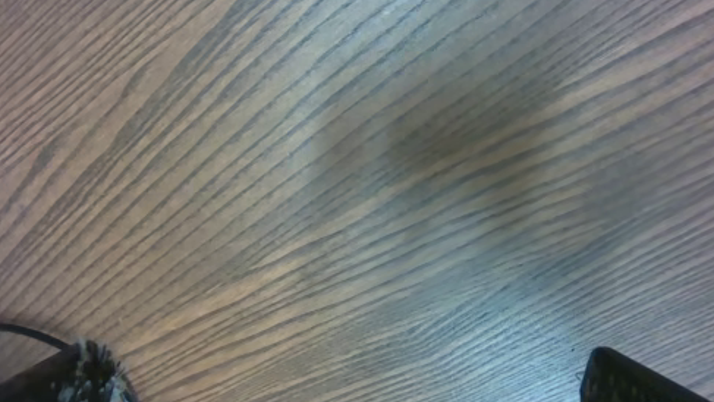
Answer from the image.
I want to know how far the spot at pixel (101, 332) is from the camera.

Its depth is about 29.4 centimetres.

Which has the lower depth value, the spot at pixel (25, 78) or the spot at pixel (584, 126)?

The closer one is the spot at pixel (584, 126).

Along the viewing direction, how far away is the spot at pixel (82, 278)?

About 28.6 centimetres.

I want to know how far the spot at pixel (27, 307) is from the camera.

Close to 29.9 centimetres.

